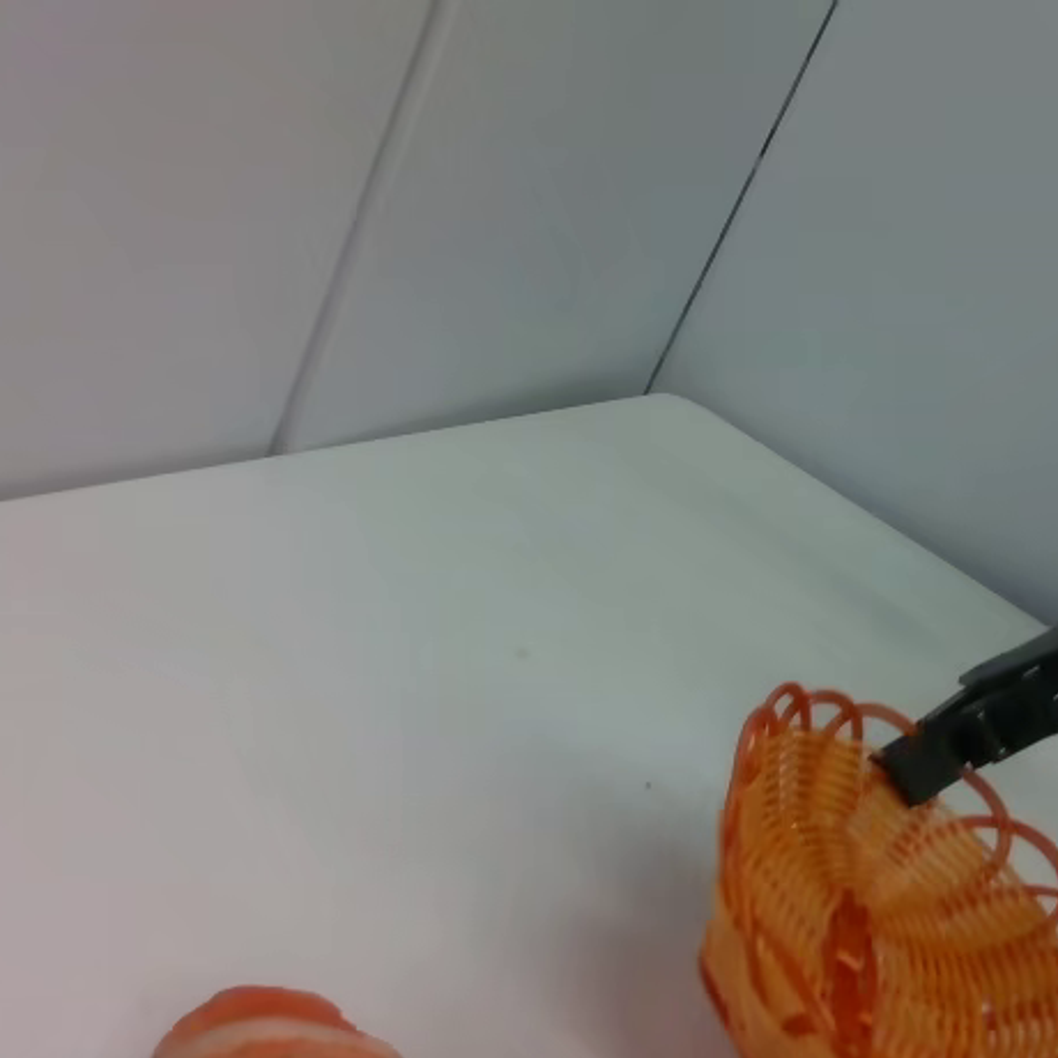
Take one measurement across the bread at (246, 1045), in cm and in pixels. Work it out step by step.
Real size ≈ 4.6 cm
Edge pixels: (157, 1045), (387, 1045)
Size in the image = 387 − 157 = 230 px
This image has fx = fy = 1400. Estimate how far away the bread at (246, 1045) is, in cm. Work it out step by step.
Depth = focal length × real size / size in the image = 1400 × 4.6 / 230 = 28.0 cm
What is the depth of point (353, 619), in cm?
52.2
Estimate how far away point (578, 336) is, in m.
0.81
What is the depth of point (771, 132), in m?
0.87
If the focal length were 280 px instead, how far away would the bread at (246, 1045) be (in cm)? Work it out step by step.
Depth = focal length × real size / size in the image = 280 × 4.6 / 230 = 5.6 cm
